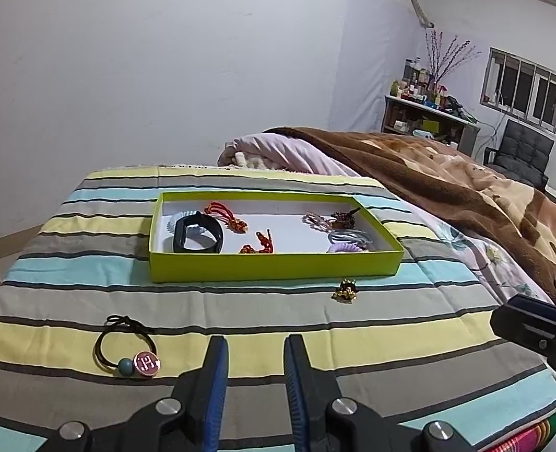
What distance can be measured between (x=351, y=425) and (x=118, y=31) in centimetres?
144.3

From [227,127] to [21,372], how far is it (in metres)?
1.554

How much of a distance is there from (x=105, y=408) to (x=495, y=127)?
2853 millimetres

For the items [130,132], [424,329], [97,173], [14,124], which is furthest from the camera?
[130,132]

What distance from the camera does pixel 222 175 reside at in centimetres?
56.4

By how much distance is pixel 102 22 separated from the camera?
0.958m

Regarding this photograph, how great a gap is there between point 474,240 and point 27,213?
62.06 inches

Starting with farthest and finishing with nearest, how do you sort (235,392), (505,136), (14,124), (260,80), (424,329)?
(505,136), (260,80), (14,124), (424,329), (235,392)

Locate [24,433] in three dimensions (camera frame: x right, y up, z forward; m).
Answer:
(-0.162, -0.129, 0.123)

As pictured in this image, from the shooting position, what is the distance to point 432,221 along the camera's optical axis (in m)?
0.640

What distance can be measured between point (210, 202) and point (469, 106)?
2655 millimetres

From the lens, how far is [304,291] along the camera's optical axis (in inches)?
12.30

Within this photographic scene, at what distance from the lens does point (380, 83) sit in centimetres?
225.2

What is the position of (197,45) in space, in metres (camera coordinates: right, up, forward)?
(-0.349, 0.837, 1.275)

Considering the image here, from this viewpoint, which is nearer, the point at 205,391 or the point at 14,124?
the point at 205,391

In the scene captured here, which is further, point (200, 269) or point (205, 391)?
point (200, 269)

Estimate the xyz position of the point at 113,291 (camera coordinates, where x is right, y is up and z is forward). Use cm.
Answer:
(-15.3, -5.9, 26.6)

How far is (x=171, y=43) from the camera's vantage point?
1196mm

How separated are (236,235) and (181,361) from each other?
19.5 cm

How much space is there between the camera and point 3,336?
0.185 meters

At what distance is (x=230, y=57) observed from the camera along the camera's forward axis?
55.44 inches

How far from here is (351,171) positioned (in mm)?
776
